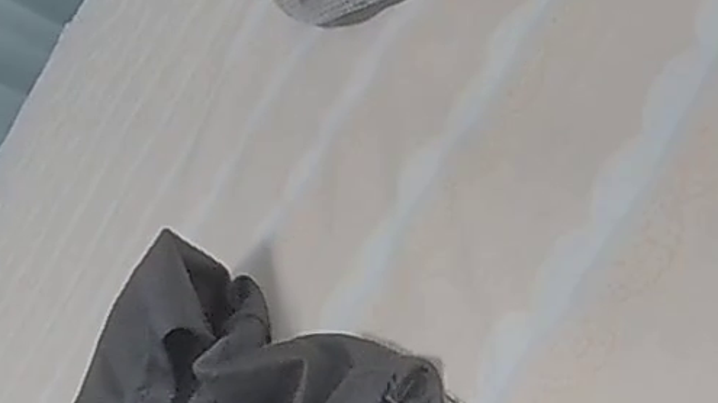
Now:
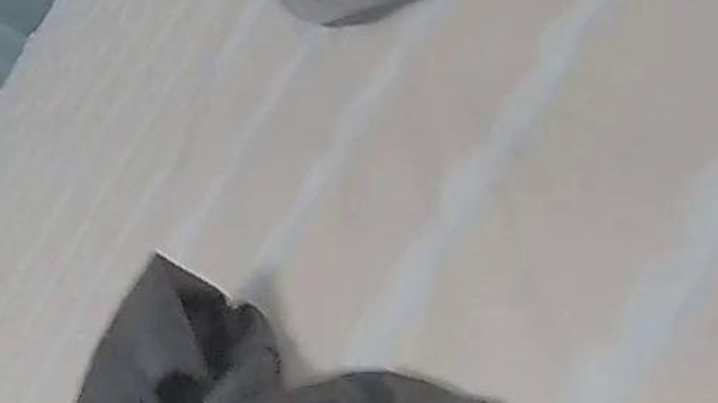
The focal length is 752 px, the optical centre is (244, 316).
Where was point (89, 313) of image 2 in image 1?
[111, 283]
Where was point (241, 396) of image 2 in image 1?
[222, 357]
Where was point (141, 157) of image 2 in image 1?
[160, 146]
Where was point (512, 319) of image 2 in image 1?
[451, 289]
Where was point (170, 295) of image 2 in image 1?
[178, 265]
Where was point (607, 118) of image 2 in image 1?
[537, 112]
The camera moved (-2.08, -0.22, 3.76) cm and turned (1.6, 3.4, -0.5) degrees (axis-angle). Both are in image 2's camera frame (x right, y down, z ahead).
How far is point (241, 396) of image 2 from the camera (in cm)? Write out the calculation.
Match in image 1: (222, 357)
Lens distortion: small
Without the rotation = (222, 357) rotated by (-1.6, -3.4, 0.5) degrees = (177, 378)
Disparity in x = 177 - 241 = -64 px
Pixels from centre = 177 - 244 = -67 px
Depth = (focal length * move right - pixels from centre * move ahead) / disparity = (752 * (-2.08) - (-67) * 3.76) / (-64) = (-1564.16 - (-251.92)) / (-64) = -1312.24 / (-64) = 20.5 cm
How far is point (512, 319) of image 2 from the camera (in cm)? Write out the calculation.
Match in image 1: (451, 289)
Lens distortion: too large to triangulate
Depth ~ 19.2 cm
